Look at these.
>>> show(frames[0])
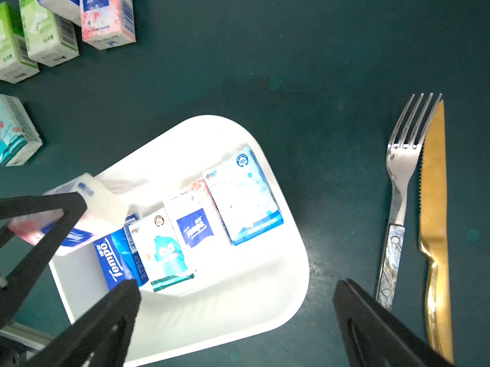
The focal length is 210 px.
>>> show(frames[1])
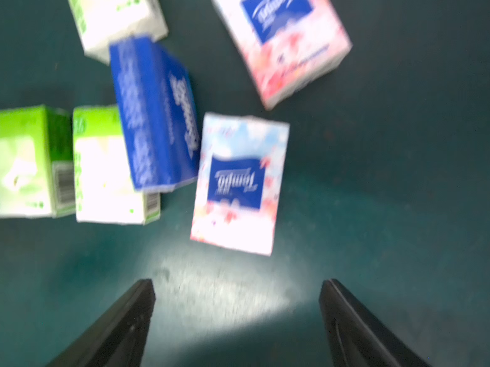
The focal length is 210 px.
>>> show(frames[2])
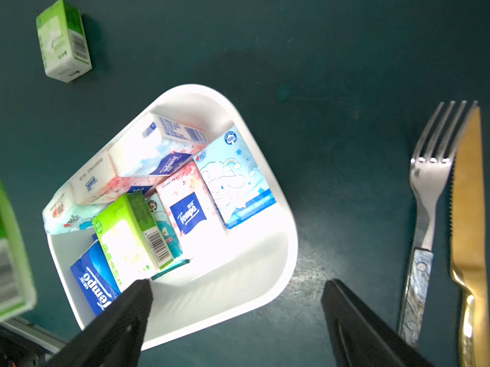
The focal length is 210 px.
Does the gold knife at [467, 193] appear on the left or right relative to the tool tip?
right
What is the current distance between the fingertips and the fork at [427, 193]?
6.9 in
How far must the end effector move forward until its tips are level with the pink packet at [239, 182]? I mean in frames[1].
2.0 in
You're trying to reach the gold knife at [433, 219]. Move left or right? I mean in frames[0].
right
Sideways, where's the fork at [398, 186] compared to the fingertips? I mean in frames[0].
5.8 in to the right
